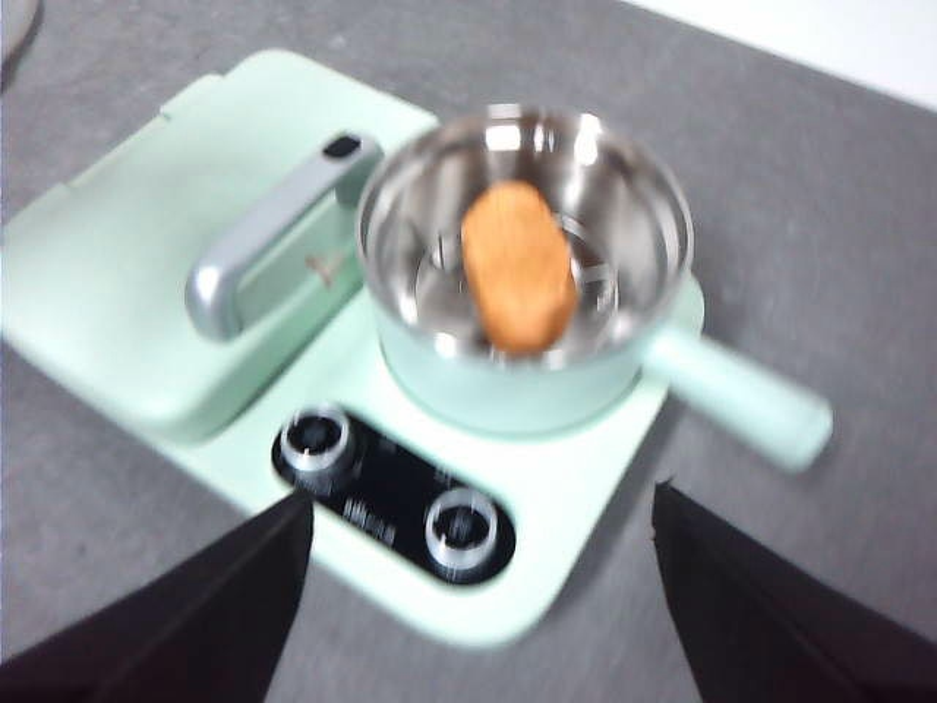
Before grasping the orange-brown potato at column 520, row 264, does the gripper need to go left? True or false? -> False
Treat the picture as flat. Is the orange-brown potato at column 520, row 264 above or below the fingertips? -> Above
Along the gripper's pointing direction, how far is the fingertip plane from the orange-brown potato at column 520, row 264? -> 19.0 centimetres
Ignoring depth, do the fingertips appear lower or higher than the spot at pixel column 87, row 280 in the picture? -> Lower
